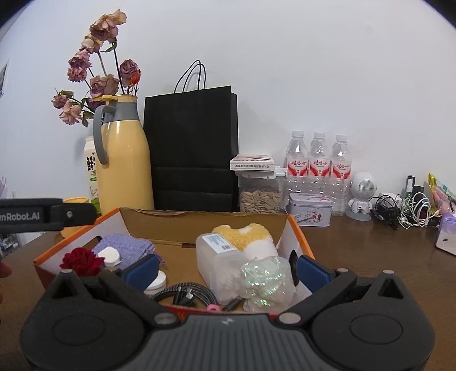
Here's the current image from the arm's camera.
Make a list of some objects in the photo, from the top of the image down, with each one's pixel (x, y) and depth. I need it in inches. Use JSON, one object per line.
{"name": "black paper bag", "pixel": [192, 136], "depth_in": 19.7}
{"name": "translucent plastic bottle", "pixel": [296, 153], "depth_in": 20.9}
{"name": "clear water bottle", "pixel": [341, 157], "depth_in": 19.8}
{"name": "cardboard box", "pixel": [264, 162], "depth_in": 17.5}
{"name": "clear water bottle", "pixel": [296, 163], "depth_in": 20.7}
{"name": "translucent plastic bottle", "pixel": [319, 165], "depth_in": 20.3}
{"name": "yellow thermos jug", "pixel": [124, 170], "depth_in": 16.2}
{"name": "clear water bottle", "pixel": [318, 178], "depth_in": 20.7}
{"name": "white tin box", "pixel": [311, 210], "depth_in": 18.4}
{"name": "black cable", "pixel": [386, 213], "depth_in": 18.9}
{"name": "cardboard box", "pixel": [174, 235], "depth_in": 15.1}
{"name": "yellow white plush toy", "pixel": [255, 241], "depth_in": 11.7}
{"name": "purple cloth", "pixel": [130, 249], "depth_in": 10.6}
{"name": "red rose", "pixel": [83, 262], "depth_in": 7.5}
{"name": "translucent plastic bottle", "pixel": [219, 264], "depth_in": 9.1}
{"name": "iridescent plastic wrap", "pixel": [267, 285], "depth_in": 7.2}
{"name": "black cable", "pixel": [201, 292], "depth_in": 9.4}

